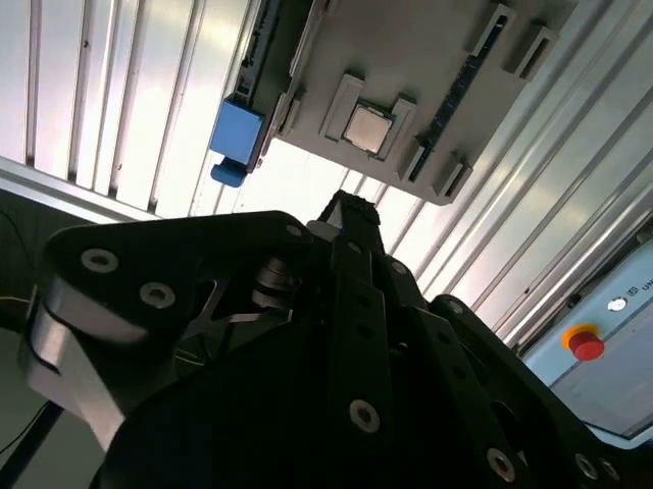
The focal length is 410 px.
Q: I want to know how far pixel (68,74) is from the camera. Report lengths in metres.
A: about 0.344 m
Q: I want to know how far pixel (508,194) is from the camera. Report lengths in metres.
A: about 0.379 m
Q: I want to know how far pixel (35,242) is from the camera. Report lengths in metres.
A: about 1.439 m
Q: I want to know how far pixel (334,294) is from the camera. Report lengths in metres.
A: about 0.091 m
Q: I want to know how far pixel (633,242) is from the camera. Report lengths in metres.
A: about 0.397 m
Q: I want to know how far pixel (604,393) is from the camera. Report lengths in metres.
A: about 0.472 m
